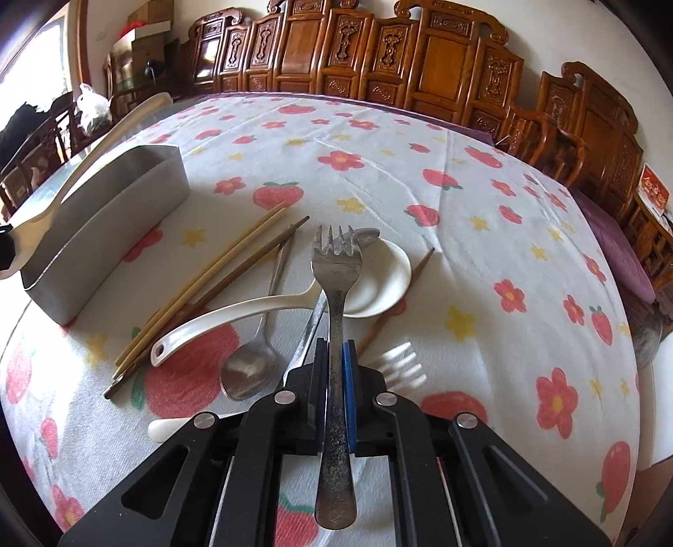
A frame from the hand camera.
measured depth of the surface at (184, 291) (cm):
16.2
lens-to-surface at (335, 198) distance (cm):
23.9
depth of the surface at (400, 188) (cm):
26.1
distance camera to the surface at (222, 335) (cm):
14.7
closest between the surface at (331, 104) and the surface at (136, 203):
surface at (136, 203)
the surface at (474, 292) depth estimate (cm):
18.0
